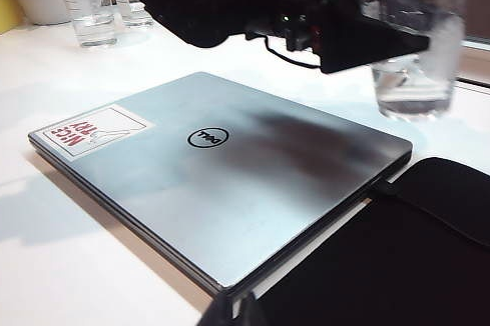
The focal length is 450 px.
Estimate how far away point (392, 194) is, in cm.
36.0
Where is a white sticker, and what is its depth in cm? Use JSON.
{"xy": [81, 134], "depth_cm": 46.6}
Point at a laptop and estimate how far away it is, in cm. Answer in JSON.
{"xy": [221, 171], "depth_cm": 39.0}
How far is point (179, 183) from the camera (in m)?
0.377
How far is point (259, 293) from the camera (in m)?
0.290
